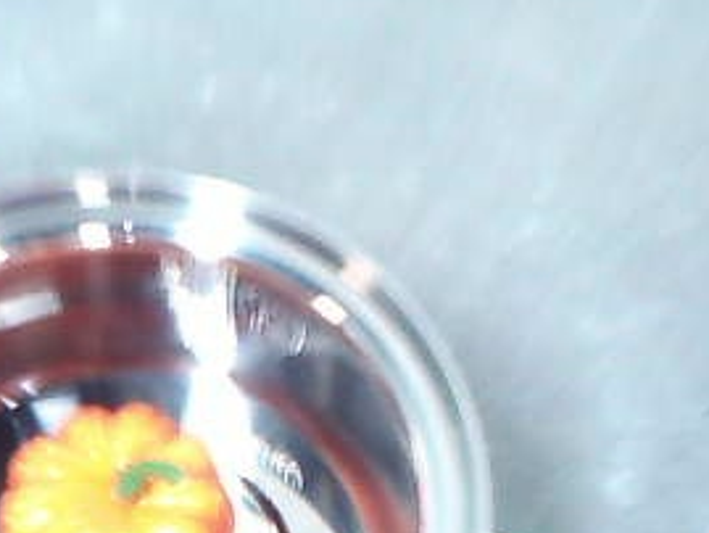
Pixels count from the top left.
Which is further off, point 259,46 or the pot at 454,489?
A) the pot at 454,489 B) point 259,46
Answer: B)
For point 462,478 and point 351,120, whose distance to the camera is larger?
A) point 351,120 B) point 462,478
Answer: A)
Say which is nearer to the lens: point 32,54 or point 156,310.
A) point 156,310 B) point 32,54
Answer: A)
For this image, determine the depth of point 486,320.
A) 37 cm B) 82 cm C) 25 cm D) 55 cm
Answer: D)
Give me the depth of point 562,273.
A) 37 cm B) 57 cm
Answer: B)
